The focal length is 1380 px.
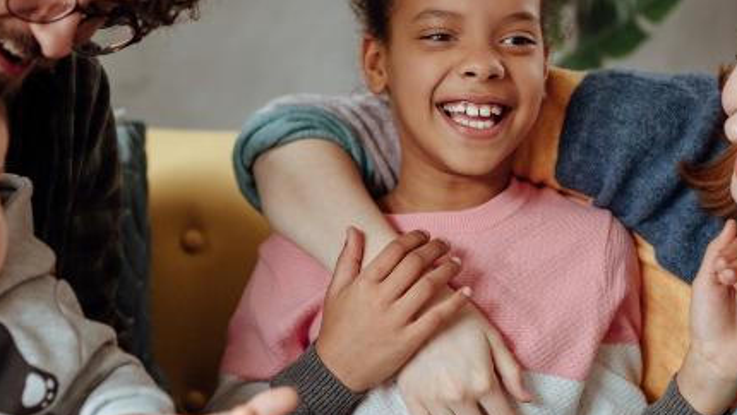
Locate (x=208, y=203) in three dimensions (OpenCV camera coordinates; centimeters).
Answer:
(-22, -1, 186)

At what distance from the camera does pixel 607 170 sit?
157 centimetres

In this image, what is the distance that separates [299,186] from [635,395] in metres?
0.44

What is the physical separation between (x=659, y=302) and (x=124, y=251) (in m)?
0.66

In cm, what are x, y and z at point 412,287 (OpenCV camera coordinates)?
(5, 8, 143)

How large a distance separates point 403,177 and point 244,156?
0.19 meters

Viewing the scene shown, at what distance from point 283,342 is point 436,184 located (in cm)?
25

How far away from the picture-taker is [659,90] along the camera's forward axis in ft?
5.28

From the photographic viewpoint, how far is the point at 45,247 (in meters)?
1.25

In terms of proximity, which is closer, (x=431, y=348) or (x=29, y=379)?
(x=29, y=379)

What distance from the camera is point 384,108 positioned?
1684 millimetres

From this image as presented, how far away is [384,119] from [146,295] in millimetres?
386

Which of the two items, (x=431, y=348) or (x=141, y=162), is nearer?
(x=431, y=348)

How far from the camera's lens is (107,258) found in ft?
5.22

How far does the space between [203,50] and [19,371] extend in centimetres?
172

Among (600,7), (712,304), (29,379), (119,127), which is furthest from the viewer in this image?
(600,7)

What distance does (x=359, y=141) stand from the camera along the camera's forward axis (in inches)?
64.2

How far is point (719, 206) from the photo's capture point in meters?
1.53

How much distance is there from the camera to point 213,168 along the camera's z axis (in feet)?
6.19

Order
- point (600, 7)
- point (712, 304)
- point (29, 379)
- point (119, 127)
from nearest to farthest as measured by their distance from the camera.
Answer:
point (29, 379) → point (712, 304) → point (119, 127) → point (600, 7)

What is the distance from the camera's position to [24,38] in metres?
1.26

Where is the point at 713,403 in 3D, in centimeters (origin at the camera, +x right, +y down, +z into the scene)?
(35, 20, 140)

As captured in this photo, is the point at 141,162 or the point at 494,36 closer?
the point at 494,36
